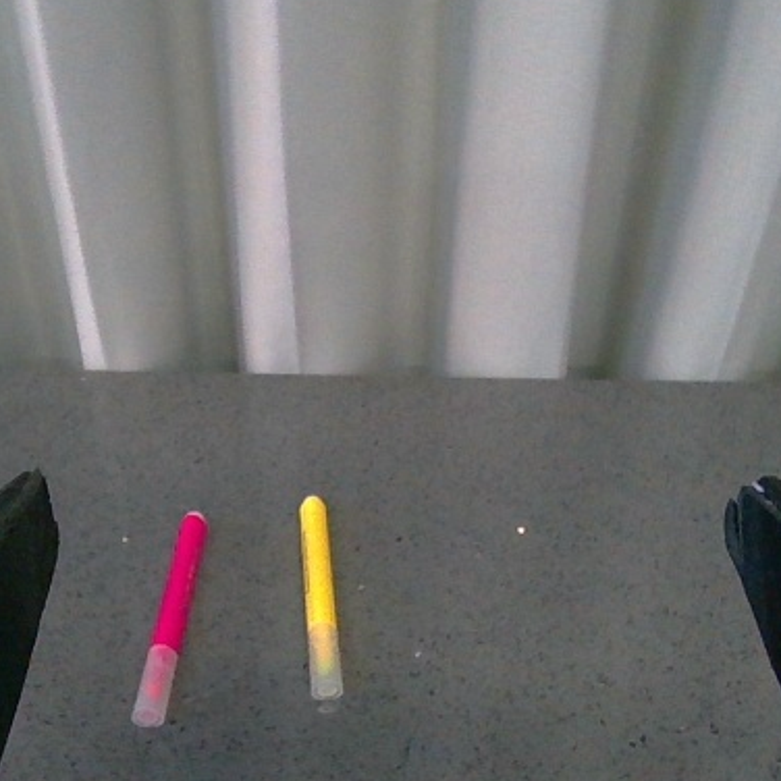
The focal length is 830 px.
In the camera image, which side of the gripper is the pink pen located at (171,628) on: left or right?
Left.

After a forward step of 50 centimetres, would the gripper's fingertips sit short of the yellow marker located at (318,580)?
No.

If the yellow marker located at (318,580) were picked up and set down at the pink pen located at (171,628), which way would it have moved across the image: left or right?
Left.

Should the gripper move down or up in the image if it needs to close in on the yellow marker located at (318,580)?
Down.

